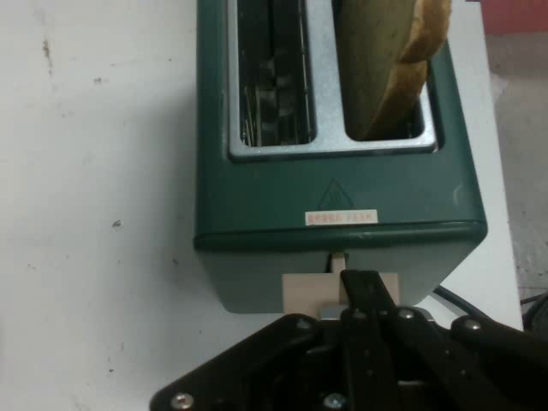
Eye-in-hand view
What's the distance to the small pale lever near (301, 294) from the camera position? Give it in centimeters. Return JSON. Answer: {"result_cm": 21.9}
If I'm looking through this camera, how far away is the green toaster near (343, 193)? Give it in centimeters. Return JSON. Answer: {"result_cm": 22.6}
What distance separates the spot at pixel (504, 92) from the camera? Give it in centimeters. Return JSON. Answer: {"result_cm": 111.9}
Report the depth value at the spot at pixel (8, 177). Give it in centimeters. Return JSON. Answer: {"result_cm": 41.7}
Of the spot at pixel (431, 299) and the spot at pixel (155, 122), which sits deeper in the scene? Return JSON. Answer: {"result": "spot at pixel (155, 122)"}
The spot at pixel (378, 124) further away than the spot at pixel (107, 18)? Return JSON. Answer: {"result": false}
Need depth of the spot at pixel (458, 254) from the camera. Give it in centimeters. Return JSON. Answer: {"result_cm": 24.2}
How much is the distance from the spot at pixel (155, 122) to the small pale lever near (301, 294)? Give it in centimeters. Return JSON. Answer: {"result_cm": 26.4}
